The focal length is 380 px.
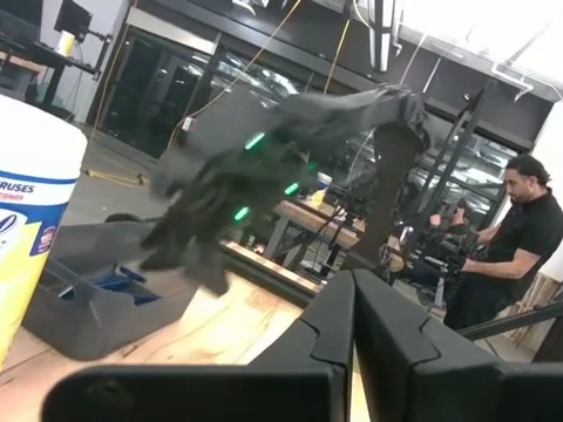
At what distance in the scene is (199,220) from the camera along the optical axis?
393 mm

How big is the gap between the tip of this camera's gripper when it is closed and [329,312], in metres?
0.034

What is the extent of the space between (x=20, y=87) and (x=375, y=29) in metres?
2.974

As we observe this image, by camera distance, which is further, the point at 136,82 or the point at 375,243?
the point at 136,82

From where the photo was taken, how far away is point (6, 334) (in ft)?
0.957

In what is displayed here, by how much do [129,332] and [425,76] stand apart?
4.184 meters

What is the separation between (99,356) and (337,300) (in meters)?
0.384

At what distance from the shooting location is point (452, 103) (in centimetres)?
379.4

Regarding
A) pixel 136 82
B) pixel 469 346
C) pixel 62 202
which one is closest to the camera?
pixel 469 346

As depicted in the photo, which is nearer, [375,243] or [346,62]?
[375,243]

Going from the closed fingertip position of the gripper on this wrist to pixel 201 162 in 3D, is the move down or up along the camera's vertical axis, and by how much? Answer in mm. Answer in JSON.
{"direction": "up", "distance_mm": 65}

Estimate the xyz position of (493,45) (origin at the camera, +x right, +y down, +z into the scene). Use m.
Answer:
(2.000, -1.573, 3.395)

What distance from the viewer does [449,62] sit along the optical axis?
385.1 centimetres

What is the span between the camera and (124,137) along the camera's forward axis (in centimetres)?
480.8

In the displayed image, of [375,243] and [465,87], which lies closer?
[375,243]

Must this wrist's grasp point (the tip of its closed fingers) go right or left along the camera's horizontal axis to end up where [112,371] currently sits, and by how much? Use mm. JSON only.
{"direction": "left", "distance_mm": 37}

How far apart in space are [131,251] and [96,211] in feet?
8.172

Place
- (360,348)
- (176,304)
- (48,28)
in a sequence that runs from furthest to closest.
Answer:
1. (48,28)
2. (176,304)
3. (360,348)

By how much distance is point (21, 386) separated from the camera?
323mm

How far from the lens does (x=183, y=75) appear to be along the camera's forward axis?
4.600m

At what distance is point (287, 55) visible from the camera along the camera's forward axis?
4300 mm

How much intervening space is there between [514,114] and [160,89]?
397.8 cm

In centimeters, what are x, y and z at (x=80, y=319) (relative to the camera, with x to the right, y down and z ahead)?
(-19.1, 10.4, 38.1)

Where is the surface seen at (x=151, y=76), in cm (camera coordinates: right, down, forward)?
(-152.4, -159.5, 469.2)

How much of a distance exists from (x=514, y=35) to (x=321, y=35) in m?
1.958

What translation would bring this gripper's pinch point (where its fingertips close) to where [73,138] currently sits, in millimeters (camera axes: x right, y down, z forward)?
(-168, -71, 177)

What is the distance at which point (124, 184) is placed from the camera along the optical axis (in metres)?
3.749
